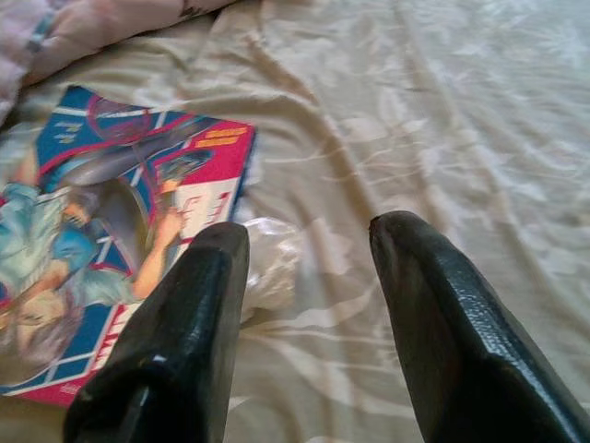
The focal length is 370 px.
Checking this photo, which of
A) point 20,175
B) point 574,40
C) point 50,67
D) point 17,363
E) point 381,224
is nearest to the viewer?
point 381,224

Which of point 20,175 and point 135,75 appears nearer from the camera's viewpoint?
point 20,175

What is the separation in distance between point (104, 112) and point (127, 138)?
0.033 metres

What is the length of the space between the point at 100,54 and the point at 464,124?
327mm

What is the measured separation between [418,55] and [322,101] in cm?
12.3

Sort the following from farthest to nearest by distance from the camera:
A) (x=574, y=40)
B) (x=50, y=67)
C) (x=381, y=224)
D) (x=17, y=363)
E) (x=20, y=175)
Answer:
(x=574, y=40)
(x=50, y=67)
(x=20, y=175)
(x=17, y=363)
(x=381, y=224)

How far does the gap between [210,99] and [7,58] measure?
0.487 ft

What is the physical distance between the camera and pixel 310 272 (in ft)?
0.806

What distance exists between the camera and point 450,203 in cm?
27.5

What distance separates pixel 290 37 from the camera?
1.184ft

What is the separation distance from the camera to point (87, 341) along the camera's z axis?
0.671 ft

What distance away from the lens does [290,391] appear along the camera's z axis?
0.211 m

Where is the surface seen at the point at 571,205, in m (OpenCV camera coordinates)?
(0.213, -0.011, 0.282)

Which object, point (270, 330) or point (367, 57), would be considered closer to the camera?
point (270, 330)

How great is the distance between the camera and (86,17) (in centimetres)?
31.0

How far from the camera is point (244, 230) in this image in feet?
0.353

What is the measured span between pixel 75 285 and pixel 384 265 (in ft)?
0.649

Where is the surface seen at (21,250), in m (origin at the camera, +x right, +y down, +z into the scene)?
(-0.166, 0.019, 0.225)

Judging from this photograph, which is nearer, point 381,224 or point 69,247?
point 381,224

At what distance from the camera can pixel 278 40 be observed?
1.171 ft

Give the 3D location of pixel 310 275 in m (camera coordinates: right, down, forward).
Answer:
(0.011, 0.037, 0.245)

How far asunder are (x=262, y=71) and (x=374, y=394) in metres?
0.274

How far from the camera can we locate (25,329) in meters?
0.205
